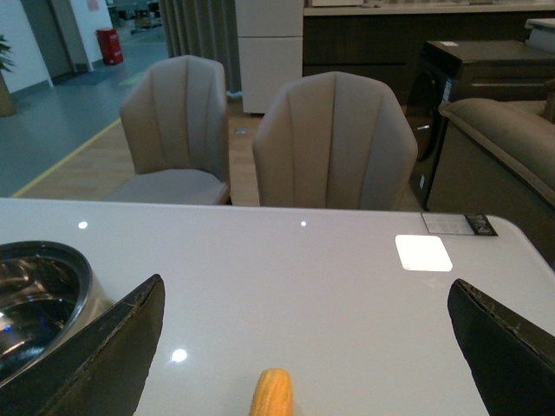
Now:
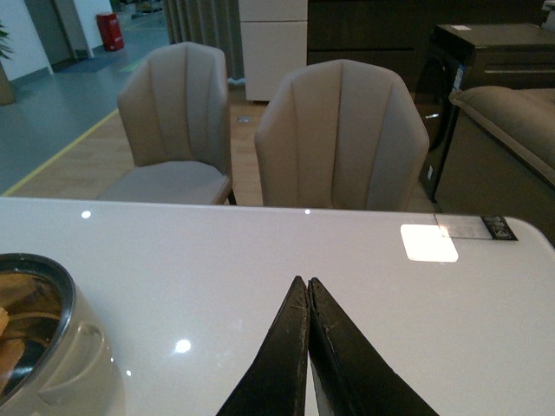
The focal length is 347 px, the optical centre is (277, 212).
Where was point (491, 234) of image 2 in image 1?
[473, 230]
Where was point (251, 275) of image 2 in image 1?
[250, 268]
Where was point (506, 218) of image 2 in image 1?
[488, 216]
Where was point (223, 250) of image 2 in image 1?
[223, 247]
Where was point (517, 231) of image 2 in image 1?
[497, 228]
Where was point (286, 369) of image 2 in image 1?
on the gripper
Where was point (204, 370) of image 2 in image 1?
[207, 351]
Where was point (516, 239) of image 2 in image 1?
[496, 235]
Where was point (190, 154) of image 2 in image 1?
[189, 162]
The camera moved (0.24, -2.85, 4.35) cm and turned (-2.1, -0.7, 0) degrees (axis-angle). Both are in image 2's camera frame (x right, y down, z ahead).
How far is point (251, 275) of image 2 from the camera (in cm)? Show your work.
Same point in image 1: (250, 268)
Lens distortion: small
Without the rotation = (250, 268) rotated by (2.1, 0.7, 0) degrees = (254, 255)
Parallax in y = 255 - 275 = -20 px
Pixels from centre = 255 - 212 = 43 px
Depth = (focal length * move down - pixels from centre * move ahead) / parallax = (347 * (-2.85) - 43 * 4.35) / (-20) = (-988.95 - 187.05) / (-20) = -1176 / (-20) = 58.8 cm
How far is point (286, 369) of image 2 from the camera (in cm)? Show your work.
Same point in image 1: it moves with the camera, so can't triangulate
Estimated depth ~ 6.6 cm
